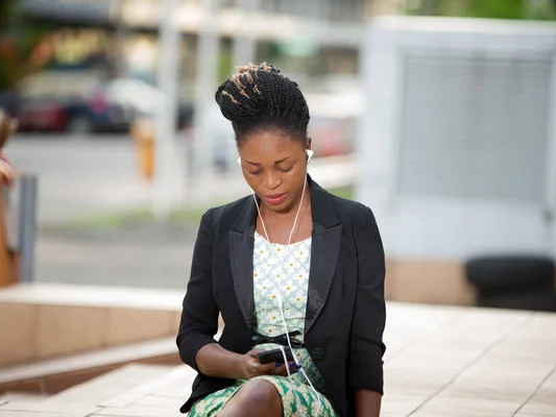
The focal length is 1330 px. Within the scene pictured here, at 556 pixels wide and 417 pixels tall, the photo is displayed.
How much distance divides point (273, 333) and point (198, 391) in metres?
0.29

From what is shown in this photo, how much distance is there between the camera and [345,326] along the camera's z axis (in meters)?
3.85

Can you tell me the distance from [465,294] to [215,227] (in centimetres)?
596

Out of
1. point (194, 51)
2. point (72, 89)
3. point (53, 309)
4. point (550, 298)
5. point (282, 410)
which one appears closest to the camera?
point (282, 410)

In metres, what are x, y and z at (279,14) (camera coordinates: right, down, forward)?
(0.04, -7.89, 54.06)

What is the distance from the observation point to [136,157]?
3047 centimetres

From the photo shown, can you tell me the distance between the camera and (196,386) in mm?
3962

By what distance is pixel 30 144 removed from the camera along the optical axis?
112 feet

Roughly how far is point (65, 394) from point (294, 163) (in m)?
3.01

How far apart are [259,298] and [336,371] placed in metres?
0.31

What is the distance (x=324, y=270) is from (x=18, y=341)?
13.6 ft

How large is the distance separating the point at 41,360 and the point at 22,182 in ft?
4.10

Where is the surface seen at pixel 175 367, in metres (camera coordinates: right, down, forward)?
(-0.54, 0.84, 7.06)

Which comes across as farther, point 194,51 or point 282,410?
point 194,51

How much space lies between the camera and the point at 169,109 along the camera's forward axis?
17.5 metres

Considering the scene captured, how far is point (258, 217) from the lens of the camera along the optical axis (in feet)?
13.1

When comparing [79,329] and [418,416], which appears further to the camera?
[79,329]

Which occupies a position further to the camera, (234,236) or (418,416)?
(418,416)

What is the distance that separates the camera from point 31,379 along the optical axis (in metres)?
7.09

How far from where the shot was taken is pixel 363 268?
3.89m

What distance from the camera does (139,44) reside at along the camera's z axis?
57595 millimetres

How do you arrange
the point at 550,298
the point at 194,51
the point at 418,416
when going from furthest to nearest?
the point at 194,51 → the point at 550,298 → the point at 418,416

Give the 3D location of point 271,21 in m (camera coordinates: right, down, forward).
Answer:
(-0.23, -6.98, 49.69)
